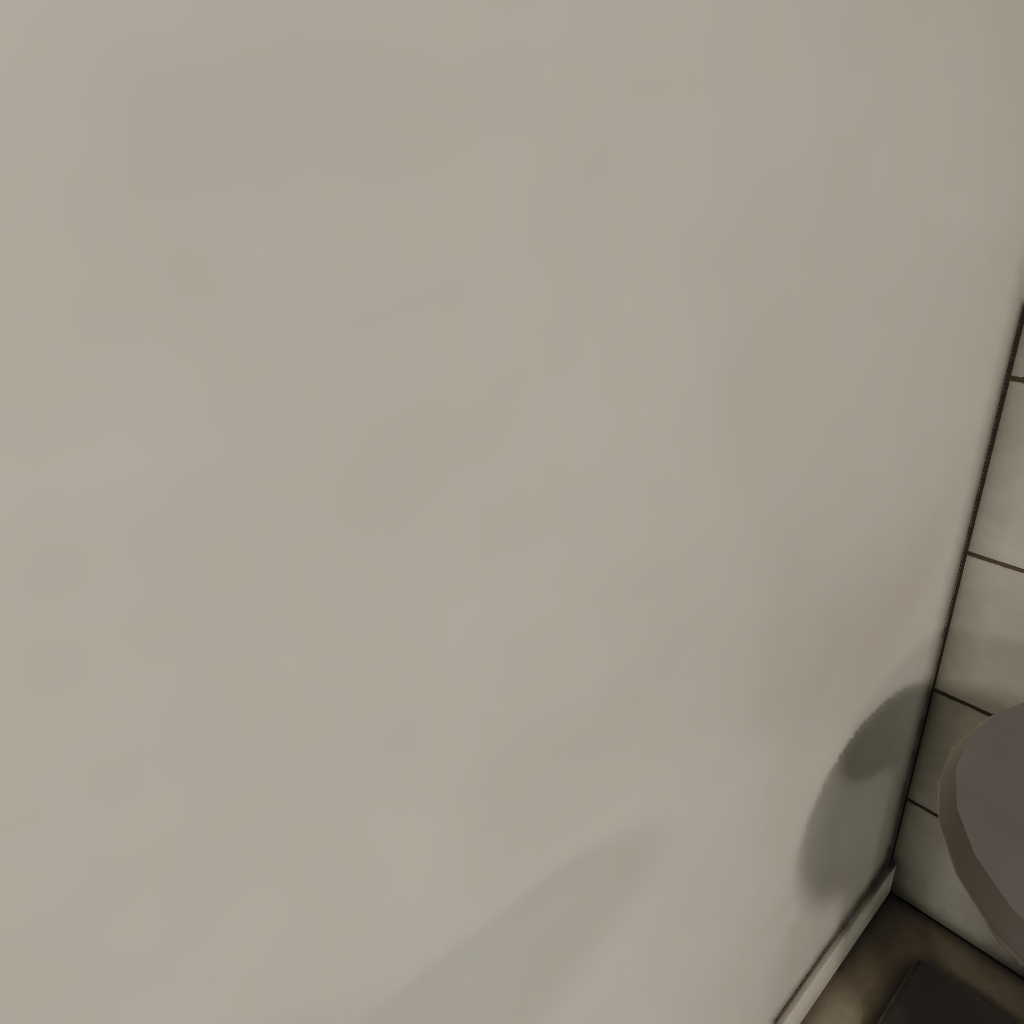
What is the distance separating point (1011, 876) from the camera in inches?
20.30

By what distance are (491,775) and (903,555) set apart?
49.5cm

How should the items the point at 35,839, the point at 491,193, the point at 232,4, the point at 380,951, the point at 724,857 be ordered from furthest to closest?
the point at 724,857 → the point at 380,951 → the point at 491,193 → the point at 35,839 → the point at 232,4

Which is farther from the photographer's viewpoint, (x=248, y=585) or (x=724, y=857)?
(x=724, y=857)

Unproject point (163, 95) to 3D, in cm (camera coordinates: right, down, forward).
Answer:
(-8.3, -10.0, 18.0)

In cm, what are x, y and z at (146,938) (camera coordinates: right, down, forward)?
(-12.4, 14.4, 25.5)

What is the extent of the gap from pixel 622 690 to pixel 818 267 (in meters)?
0.258

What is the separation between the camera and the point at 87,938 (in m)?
0.239

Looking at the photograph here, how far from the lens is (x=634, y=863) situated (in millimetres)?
501

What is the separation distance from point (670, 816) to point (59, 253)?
48.4 centimetres

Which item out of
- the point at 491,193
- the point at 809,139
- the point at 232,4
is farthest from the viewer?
the point at 809,139

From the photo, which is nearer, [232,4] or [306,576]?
[232,4]

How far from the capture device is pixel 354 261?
227 millimetres

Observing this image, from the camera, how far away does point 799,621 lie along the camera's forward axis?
0.563 m

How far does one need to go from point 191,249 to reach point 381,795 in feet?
0.724

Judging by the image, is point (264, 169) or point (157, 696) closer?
point (264, 169)

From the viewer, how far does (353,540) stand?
0.853 feet

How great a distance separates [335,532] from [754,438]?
0.268 m

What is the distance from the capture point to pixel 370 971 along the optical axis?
344 millimetres

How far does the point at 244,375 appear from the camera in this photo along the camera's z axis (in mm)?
215

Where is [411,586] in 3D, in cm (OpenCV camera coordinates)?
(-3.8, 2.8, 28.5)

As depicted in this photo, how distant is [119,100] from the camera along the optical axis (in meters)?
0.175

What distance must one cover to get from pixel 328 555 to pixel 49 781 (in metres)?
0.102
